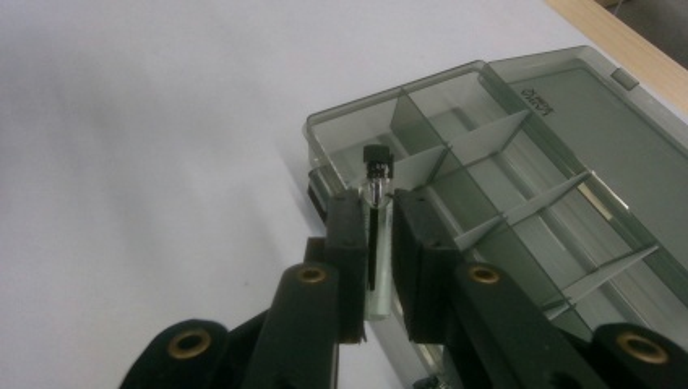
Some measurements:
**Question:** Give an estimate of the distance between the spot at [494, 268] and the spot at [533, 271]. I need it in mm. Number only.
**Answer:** 115

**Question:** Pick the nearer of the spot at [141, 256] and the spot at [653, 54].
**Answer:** spot at [141, 256]

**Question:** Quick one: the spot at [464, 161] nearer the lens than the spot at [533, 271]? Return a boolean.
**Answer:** False

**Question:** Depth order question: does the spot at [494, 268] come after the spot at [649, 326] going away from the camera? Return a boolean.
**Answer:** False

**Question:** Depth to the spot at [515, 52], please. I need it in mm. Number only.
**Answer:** 304

